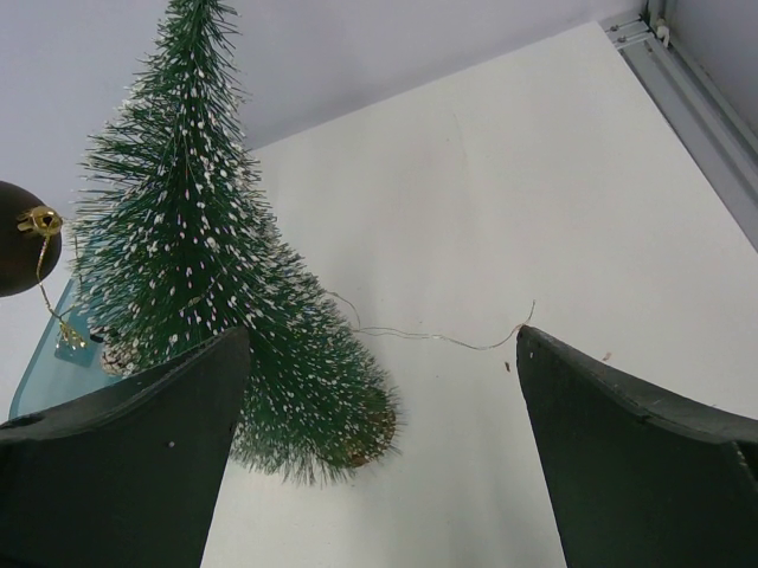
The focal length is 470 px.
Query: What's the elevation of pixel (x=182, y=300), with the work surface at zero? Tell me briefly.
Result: Relative to the work surface, the height of pixel (x=182, y=300) is 31.0 centimetres.
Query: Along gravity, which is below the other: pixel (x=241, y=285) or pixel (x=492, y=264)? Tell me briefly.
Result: Of pixel (x=241, y=285) and pixel (x=492, y=264), pixel (x=492, y=264) is lower.
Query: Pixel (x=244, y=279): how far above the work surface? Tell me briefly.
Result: Relative to the work surface, the height of pixel (x=244, y=279) is 30.3 centimetres.
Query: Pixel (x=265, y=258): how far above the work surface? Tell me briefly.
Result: Measured up from the work surface, pixel (x=265, y=258) is at 30.1 centimetres.
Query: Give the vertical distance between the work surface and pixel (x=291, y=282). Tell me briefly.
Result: Pixel (x=291, y=282) is 27.7 centimetres above the work surface.
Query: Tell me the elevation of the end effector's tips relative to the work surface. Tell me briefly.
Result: To bring its tips level with the work surface, the hand must descend 29.3 centimetres.
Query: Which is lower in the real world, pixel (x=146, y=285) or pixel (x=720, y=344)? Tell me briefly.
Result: Of pixel (x=146, y=285) and pixel (x=720, y=344), pixel (x=720, y=344) is lower.
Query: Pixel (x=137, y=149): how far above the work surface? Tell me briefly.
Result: Relative to the work surface, the height of pixel (x=137, y=149) is 35.5 centimetres.
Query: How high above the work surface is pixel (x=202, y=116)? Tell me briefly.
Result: Pixel (x=202, y=116) is 35.7 centimetres above the work surface.
